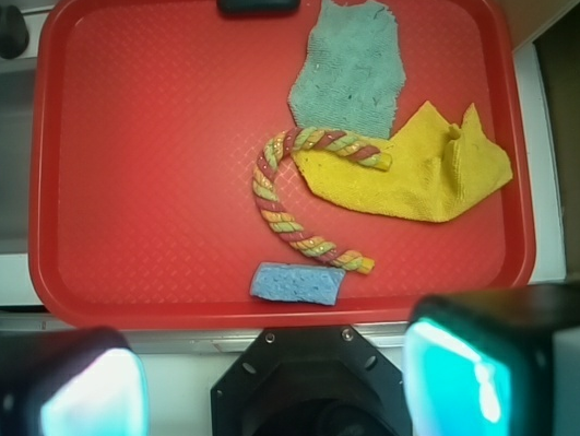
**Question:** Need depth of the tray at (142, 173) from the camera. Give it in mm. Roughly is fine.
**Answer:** 286

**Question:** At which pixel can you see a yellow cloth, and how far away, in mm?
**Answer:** (426, 173), 281 mm

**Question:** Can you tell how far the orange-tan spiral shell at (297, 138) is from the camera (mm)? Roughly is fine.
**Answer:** not in view

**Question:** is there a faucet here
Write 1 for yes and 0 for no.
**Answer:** 0

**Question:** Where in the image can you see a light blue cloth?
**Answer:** (351, 63)

